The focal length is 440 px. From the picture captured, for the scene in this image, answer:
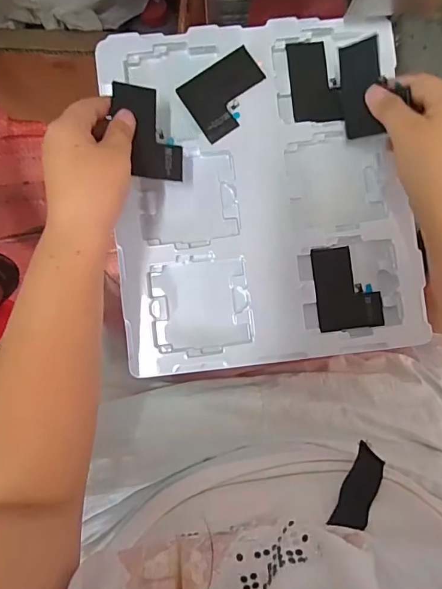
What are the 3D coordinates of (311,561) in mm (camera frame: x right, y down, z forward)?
(41, 122, 201)

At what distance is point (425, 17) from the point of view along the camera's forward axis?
0.997 m

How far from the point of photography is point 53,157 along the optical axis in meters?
0.299

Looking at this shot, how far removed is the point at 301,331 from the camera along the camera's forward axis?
0.406 metres

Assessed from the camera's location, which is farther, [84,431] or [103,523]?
[103,523]

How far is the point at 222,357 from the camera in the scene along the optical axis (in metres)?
0.406

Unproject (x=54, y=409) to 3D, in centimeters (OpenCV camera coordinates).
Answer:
(-9.9, 6.8, 26.2)

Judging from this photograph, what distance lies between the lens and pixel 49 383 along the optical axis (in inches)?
10.44

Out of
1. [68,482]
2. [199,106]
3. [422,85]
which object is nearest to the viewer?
[68,482]

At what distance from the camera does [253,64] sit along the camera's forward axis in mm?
405

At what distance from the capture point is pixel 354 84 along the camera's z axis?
1.222 feet

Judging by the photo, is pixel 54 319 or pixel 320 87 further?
pixel 320 87

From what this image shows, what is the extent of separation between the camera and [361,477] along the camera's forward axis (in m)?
0.340

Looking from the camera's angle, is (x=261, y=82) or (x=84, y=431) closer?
(x=84, y=431)

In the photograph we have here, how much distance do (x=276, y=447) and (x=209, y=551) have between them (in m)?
0.204

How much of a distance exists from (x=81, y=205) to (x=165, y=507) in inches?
9.24

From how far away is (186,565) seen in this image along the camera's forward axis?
0.210 m

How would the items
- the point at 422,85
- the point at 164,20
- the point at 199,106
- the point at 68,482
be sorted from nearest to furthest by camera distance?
1. the point at 68,482
2. the point at 422,85
3. the point at 199,106
4. the point at 164,20

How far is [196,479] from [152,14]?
687mm

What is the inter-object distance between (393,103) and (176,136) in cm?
19.1

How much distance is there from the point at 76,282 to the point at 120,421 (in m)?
0.172

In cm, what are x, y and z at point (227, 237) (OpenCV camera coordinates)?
(0.6, -5.4, 41.0)

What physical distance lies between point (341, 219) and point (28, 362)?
0.967 feet
